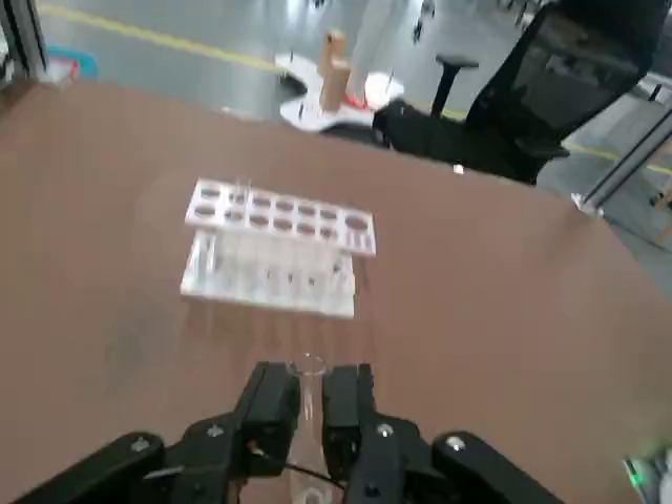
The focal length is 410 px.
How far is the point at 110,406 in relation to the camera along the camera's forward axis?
15.25 inches

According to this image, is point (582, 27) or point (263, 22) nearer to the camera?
point (582, 27)

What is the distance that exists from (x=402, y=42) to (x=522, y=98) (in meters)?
2.460

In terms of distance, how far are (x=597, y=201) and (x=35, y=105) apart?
1.103m

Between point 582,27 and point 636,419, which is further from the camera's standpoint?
point 582,27

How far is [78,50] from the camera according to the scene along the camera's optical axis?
213.7 cm

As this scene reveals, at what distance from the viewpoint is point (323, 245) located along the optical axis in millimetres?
475

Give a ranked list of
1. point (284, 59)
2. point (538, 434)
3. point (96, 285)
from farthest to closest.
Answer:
point (284, 59), point (538, 434), point (96, 285)

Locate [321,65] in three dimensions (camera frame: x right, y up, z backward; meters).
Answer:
(-0.101, 1.098, -2.328)

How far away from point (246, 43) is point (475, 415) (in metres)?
2.902

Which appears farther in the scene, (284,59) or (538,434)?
(284,59)

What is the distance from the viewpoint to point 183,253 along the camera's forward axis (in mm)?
529

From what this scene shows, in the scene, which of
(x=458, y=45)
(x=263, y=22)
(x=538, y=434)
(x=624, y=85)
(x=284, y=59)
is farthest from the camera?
(x=458, y=45)

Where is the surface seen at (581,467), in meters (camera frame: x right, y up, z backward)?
(0.291, -0.254, -0.484)

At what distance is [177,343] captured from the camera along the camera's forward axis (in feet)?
1.465

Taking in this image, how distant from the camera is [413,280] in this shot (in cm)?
61.3

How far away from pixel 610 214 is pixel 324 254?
2766 millimetres

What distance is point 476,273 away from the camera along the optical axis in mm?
664

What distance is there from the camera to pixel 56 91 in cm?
67.1

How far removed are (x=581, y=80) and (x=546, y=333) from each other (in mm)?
1237

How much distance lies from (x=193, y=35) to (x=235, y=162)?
2448mm

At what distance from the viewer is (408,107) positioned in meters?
2.089

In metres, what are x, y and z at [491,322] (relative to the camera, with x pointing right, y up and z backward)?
(0.227, -0.099, -0.602)
